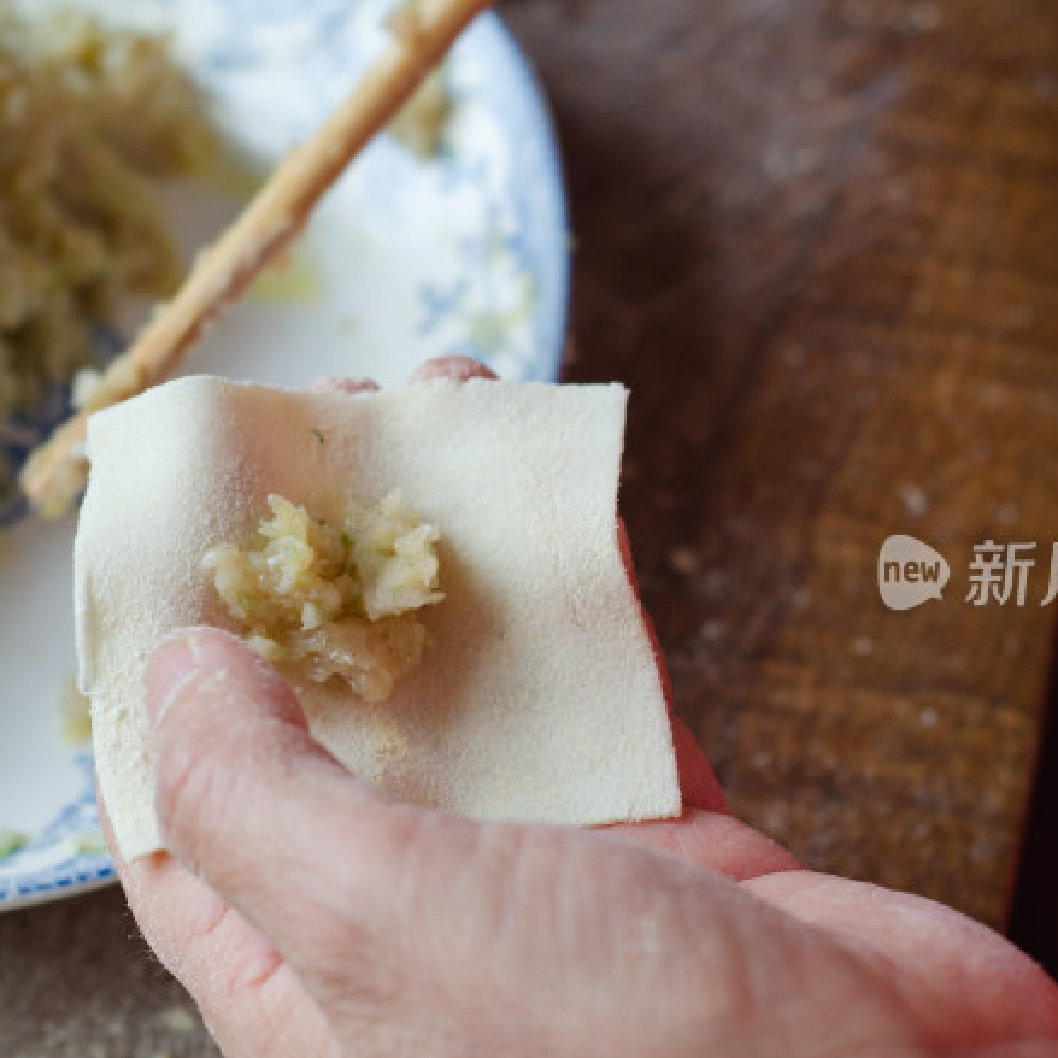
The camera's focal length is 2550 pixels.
[INFO] the pile of filling located at (333, 591) width, estimated (m): 0.035
[INFO] measured depth of the square dough wrapper located at (495, 627) (m): 0.391
[INFO] the square dough wrapper located at (495, 627) / the pile of filling located at (333, 591) distance (m): 0.027
